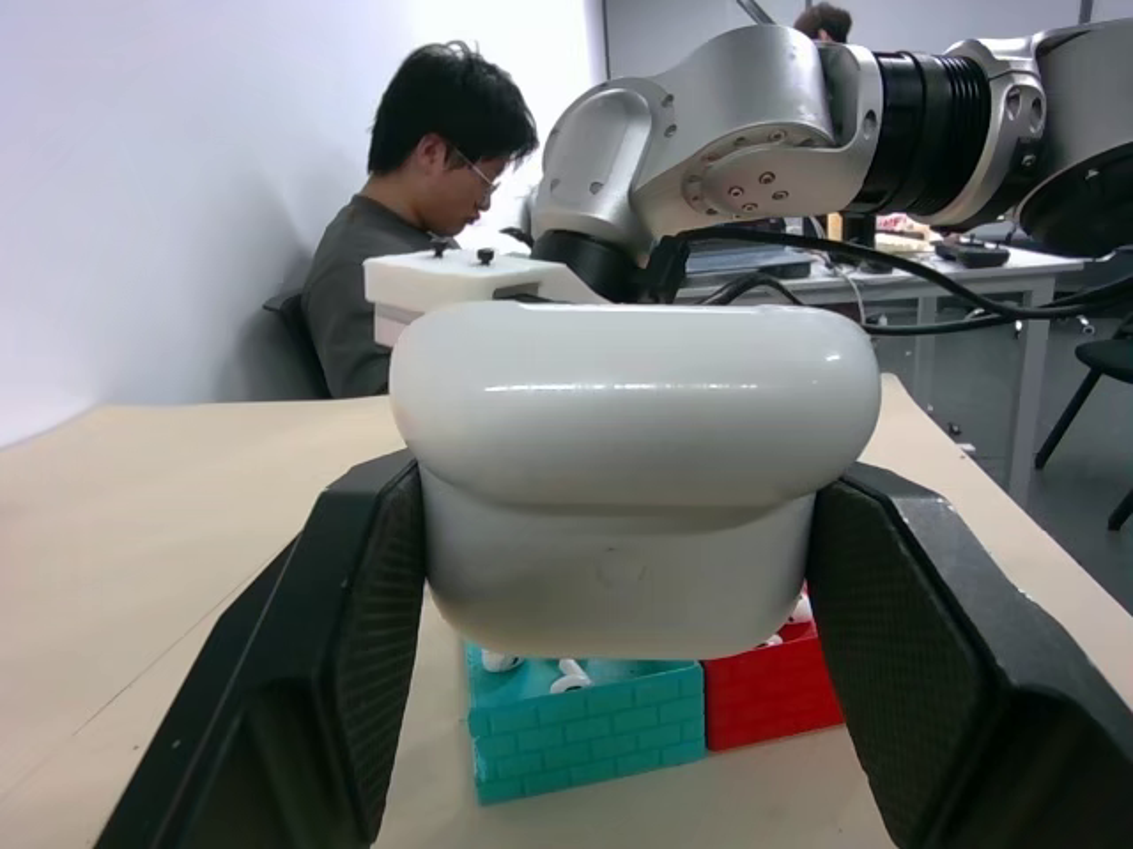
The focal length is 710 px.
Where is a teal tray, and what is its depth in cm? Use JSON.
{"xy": [576, 722], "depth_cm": 23.5}
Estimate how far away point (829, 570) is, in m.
0.087
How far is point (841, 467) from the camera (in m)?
0.081
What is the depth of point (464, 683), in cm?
29.7
